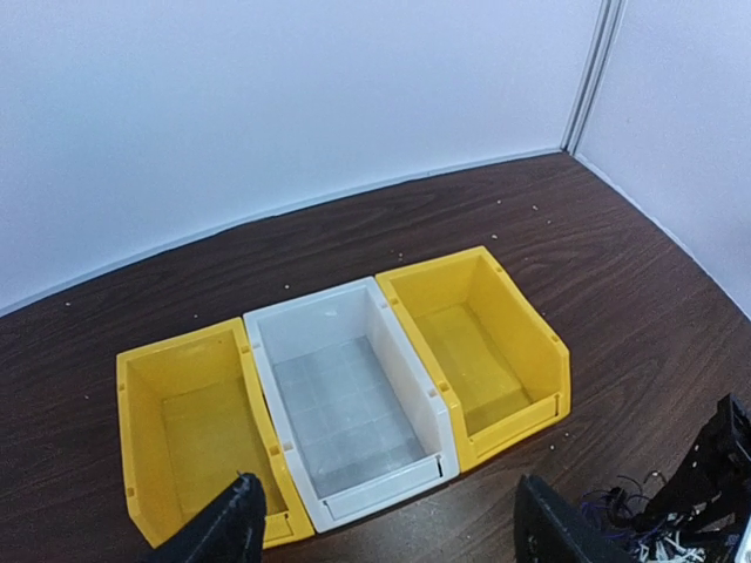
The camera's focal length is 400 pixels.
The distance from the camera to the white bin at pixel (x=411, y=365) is 29.9 centimetres.
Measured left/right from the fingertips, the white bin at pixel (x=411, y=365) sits 1.7 centimetres to the right.
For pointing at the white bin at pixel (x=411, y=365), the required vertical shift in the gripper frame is down.
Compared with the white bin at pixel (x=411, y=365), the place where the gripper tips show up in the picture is lower.
